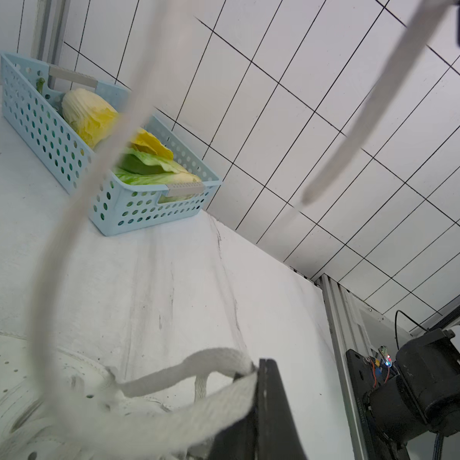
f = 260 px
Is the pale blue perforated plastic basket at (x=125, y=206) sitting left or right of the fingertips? left
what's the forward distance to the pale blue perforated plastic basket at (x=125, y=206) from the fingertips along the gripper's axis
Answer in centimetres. 22.5
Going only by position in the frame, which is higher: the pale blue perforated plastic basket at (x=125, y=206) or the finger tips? the pale blue perforated plastic basket at (x=125, y=206)
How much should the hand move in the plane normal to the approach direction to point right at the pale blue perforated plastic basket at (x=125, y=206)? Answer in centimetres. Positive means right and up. (-13.9, -2.6)
